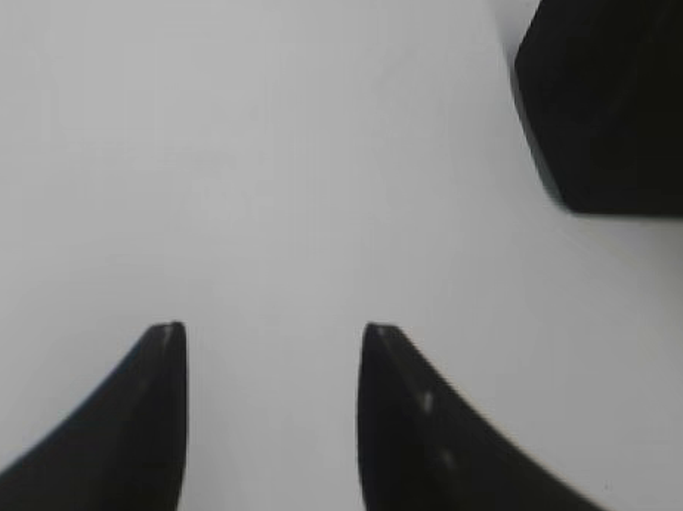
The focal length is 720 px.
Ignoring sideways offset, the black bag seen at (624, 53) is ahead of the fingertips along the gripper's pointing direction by 26.6 cm.
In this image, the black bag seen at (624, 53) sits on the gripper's right.
